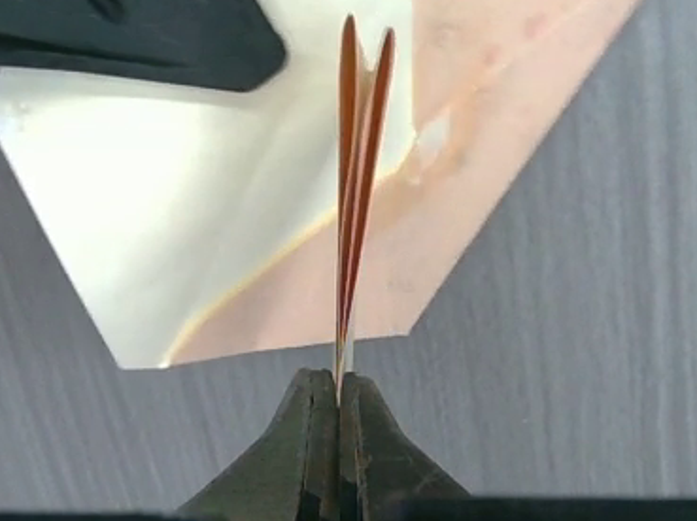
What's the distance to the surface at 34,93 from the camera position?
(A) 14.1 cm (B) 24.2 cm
A

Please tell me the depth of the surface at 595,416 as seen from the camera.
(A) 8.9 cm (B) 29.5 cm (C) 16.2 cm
B

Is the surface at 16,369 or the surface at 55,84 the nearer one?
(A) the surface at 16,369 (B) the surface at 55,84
B

